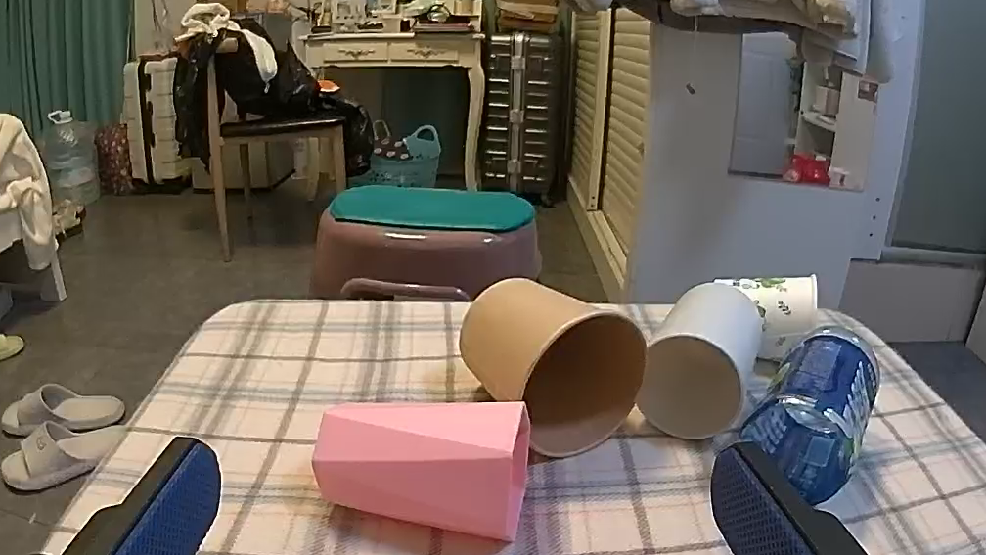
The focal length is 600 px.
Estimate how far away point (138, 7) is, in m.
2.63
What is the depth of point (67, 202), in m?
2.27
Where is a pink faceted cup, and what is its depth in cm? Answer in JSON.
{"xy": [424, 468], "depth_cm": 25.3}
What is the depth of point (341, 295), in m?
0.85
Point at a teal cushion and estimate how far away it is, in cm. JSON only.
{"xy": [431, 210], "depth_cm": 89.1}
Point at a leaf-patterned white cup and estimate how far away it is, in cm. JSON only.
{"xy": [776, 304], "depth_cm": 39.6}
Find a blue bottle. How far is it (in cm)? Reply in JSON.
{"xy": [815, 412], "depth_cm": 25.8}
